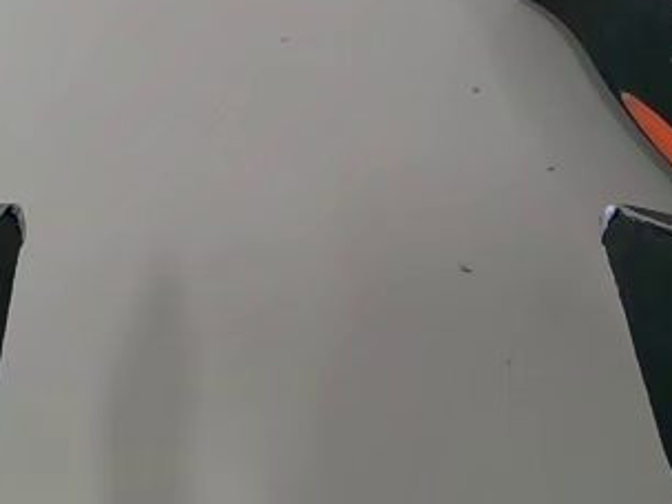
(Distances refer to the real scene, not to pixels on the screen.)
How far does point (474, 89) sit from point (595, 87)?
0.03 metres

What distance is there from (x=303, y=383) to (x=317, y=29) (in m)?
0.08

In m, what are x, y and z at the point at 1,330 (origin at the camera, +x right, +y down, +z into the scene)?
(-0.037, 0.009, 0.095)

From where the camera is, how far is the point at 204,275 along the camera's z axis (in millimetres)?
176

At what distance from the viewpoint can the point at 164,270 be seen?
178mm

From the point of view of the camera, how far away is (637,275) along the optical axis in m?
0.10

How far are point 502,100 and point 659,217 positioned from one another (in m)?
0.09

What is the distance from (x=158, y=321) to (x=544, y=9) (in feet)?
0.35

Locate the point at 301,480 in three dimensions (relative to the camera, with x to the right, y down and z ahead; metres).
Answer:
(-0.006, 0.041, 0.161)

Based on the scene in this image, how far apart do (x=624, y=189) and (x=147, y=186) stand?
0.319ft

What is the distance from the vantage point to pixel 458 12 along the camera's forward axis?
0.19 metres

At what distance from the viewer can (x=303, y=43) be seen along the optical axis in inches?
7.70

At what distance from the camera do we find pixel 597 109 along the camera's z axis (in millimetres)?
183

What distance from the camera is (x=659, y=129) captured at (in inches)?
6.54

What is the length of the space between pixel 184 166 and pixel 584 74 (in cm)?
8.6

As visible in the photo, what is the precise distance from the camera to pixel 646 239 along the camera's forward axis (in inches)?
3.87

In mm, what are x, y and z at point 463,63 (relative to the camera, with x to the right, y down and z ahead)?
(27, -41, 190)

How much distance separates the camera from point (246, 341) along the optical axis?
17.1cm
